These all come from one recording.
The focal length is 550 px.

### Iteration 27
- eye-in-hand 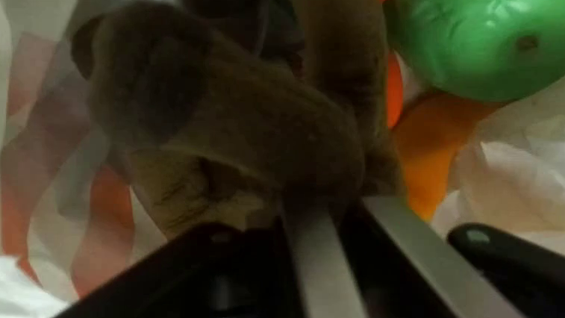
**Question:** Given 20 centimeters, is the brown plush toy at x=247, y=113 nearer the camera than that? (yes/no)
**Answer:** Yes

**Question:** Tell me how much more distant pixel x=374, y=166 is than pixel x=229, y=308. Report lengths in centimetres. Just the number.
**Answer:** 2.2


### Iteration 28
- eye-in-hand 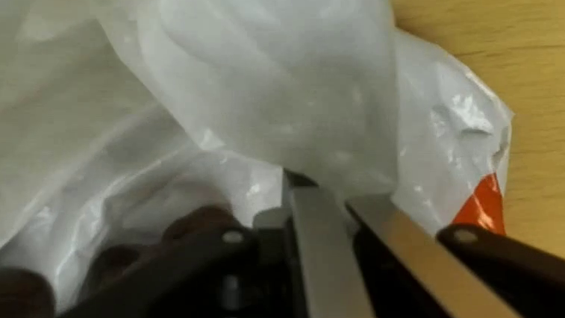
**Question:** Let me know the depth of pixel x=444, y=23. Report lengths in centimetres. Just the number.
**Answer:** 23.0

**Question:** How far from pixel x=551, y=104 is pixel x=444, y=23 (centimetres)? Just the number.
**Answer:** 6.8

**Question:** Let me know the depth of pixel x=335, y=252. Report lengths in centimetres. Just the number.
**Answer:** 11.1

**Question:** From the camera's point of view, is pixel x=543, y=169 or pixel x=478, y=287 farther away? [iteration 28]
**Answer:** pixel x=543, y=169

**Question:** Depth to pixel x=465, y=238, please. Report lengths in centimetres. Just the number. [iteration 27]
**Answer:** 13.4

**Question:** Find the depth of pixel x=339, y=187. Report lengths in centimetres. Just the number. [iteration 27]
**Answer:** 12.8

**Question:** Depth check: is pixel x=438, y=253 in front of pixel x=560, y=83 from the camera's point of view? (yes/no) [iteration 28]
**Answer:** Yes

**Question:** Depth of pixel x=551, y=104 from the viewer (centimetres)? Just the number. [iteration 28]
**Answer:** 26.0

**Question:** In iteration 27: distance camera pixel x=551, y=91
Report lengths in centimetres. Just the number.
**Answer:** 21.3

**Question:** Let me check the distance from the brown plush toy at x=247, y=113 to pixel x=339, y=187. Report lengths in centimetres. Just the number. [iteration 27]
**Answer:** 3.0

